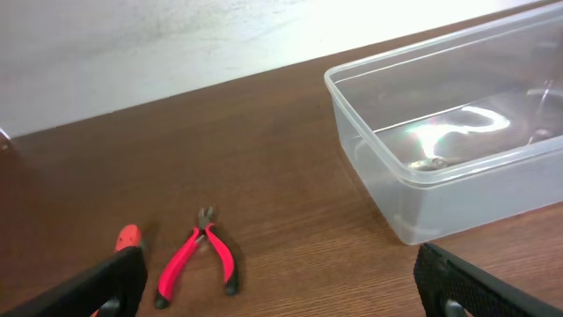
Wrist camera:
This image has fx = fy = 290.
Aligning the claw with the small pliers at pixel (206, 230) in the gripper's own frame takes 7.9 cm to the left and 12.4 cm down.
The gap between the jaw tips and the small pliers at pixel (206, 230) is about 21.8 cm.
